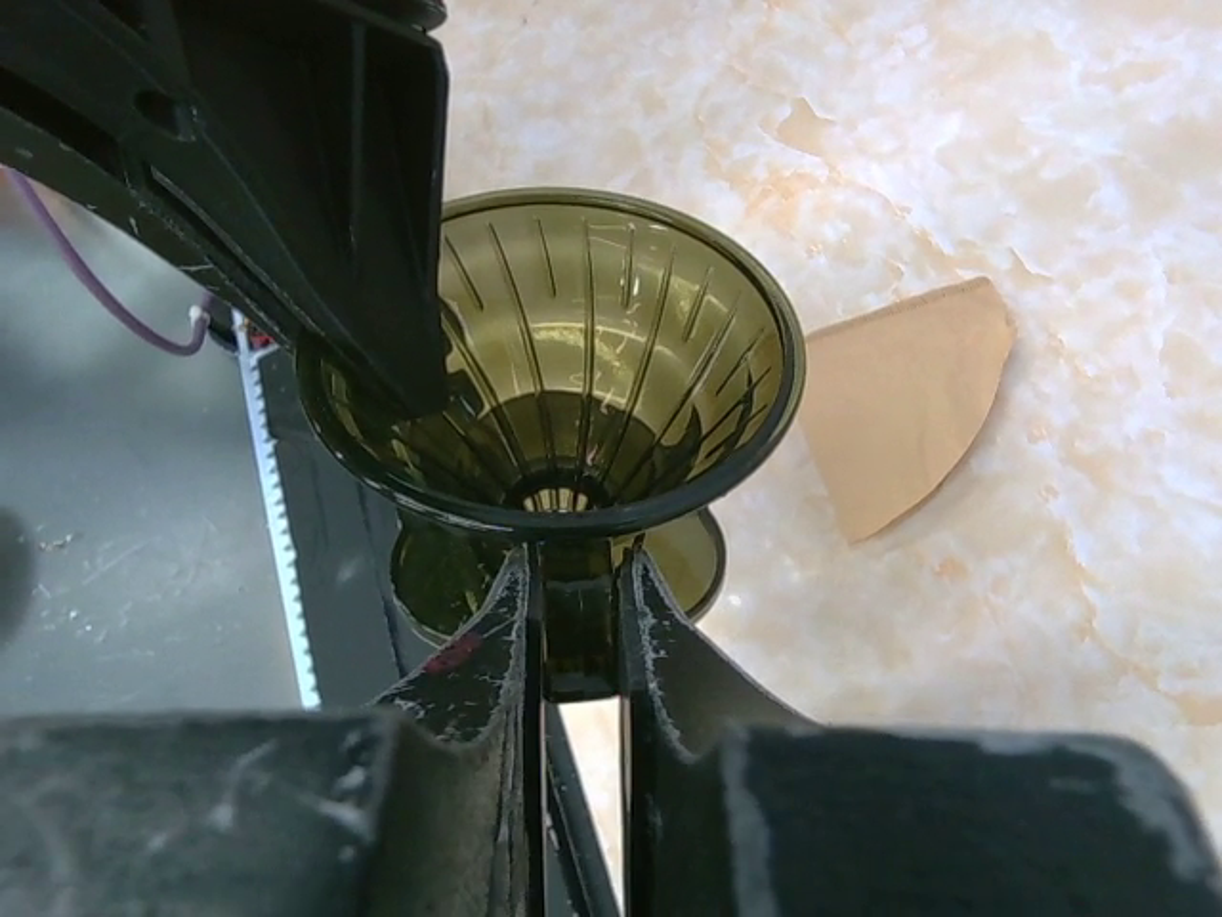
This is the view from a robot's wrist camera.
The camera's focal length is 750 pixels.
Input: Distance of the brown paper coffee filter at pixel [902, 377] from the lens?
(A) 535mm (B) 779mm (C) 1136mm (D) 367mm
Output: (D)
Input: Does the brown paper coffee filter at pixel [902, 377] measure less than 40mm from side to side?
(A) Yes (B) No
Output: (B)
